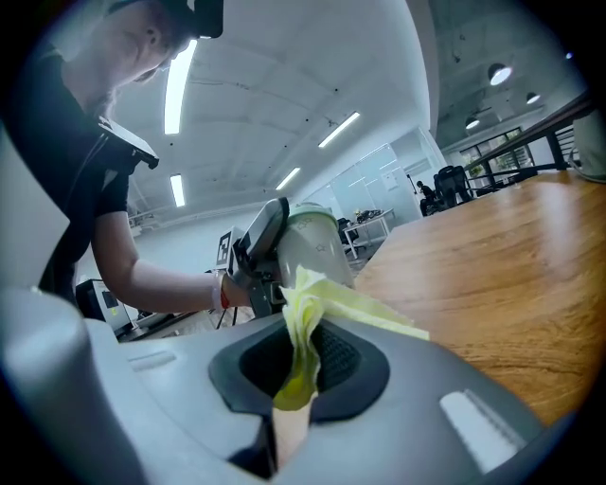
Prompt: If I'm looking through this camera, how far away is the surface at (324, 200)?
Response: The surface at (324, 200) has a depth from the camera of 4.79 metres.

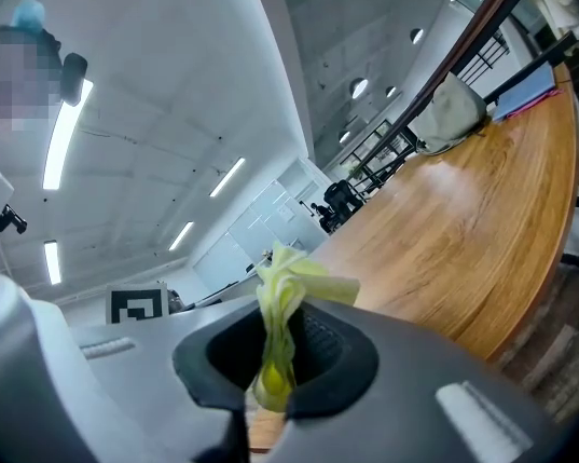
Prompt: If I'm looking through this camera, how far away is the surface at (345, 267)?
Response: The surface at (345, 267) has a depth from the camera of 0.50 metres.

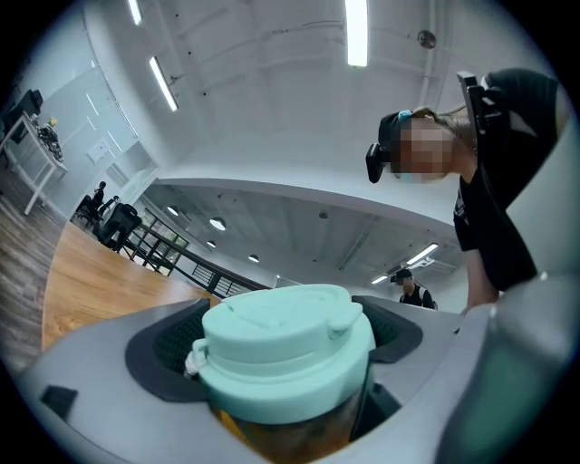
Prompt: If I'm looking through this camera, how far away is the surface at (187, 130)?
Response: The surface at (187, 130) has a depth from the camera of 2.66 metres.

